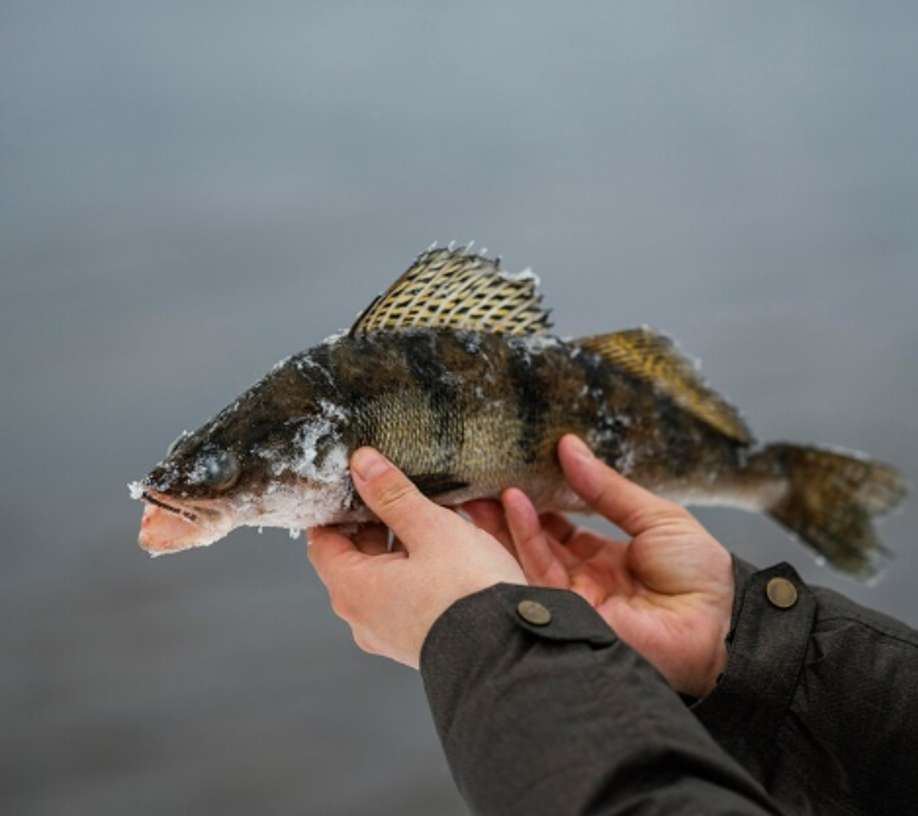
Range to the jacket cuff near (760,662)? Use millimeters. Around 797 millimeters.
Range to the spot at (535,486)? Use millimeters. Around 957 millimeters.
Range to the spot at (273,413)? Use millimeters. Around 844 millimeters.
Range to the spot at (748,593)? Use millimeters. Around 827 millimeters.
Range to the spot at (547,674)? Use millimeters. Around 670 millimeters.
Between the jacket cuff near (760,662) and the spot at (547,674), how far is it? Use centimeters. approx 17.4 centimeters
